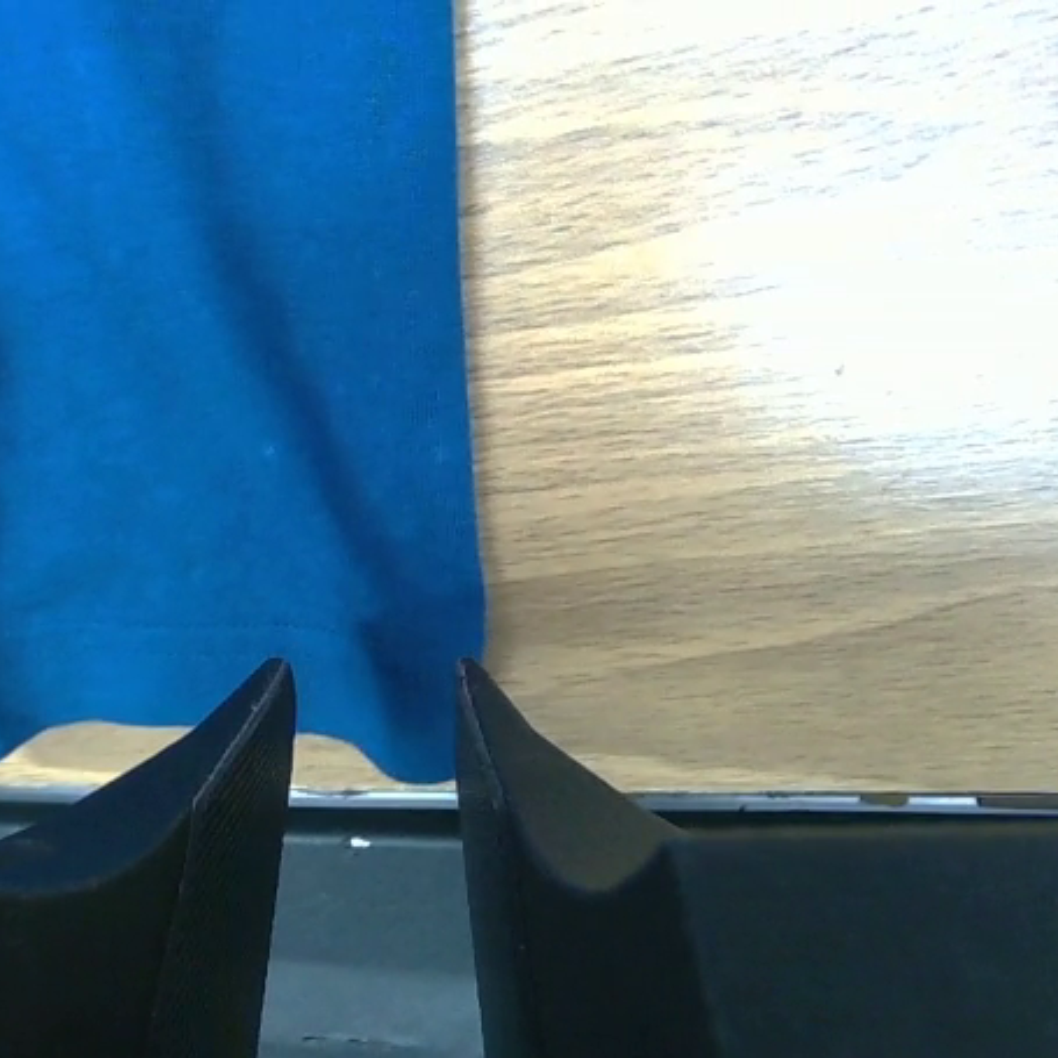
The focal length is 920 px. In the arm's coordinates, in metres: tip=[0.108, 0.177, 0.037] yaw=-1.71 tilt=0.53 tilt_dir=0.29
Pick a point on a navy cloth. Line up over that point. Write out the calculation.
Navy cloth: pixel (61, 384)
Going straight down, the gripper lands at: (400, 625)
Error right in the image ≈ -0.061 m
Error up in the image ≈ 0.042 m
Image right, in the arm's axes = (cos(yaw), sin(yaw)) = (cos(-1.71), sin(-1.71)) = (-0.139, -0.990)
Image up, in the arm's axes = (-sin(yaw), cos(yaw)) = (0.990, -0.139)
Move = error right * image right + error up * image up = -0.061 * (-0.139, -0.990) + 0.042 * (0.990, -0.139) = (0.050, 0.055) m
Goal = tip + move = (0.108, 0.177) + (0.050, 0.055) = (0.158, 0.232) m
Length of the move = sqrt(0.050^2 + 0.055^2) = 0.074 m
Already lined up (within 0.02 m)? 0.074 >= 0.02, so no
